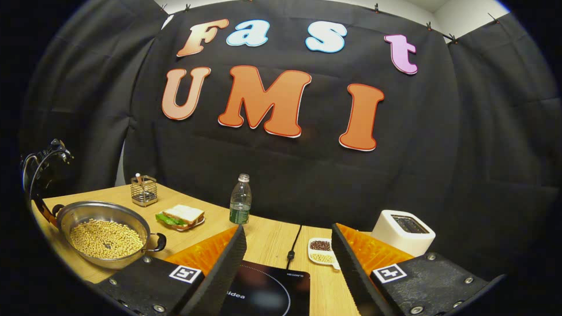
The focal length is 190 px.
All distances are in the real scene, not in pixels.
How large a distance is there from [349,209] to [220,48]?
106.4cm

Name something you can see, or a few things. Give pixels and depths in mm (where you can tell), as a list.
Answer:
- table [270,240]: 563 mm
- small dish [321,250]: 499 mm
- basket [143,191]: 537 mm
- white box [403,232]: 345 mm
- pot [105,232]
- cooktop [264,298]

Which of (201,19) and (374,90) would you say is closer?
(374,90)

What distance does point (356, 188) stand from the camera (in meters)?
0.729

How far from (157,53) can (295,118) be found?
39.85 inches

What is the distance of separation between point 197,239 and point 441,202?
1.062m

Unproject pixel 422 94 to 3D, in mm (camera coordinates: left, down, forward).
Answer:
(-662, -325, 634)

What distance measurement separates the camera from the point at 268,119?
0.745 m

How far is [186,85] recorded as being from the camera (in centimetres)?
77.3

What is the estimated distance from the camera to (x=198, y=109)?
78.1 cm

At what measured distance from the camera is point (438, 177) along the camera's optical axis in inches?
25.49

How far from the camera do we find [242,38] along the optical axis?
0.730m

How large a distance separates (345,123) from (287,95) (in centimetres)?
26.8

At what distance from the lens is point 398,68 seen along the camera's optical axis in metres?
0.642

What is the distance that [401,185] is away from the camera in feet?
2.269

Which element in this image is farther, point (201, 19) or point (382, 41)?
point (201, 19)

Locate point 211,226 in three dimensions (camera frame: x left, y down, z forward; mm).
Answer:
(243, 272, 578)
